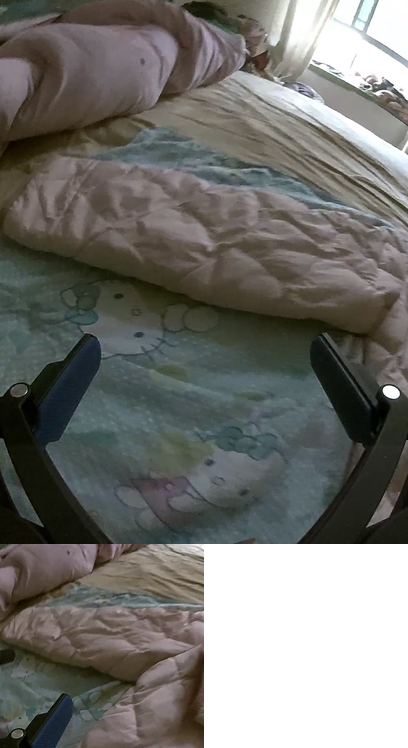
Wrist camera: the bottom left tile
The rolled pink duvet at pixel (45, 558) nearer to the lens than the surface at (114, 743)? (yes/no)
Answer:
No.
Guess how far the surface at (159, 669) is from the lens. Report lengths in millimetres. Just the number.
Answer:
240
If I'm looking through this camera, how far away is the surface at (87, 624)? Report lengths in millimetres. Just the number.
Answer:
368
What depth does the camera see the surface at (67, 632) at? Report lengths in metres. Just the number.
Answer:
0.373
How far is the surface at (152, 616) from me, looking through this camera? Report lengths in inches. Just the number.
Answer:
13.1
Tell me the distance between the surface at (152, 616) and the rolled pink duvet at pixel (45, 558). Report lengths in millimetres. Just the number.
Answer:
457
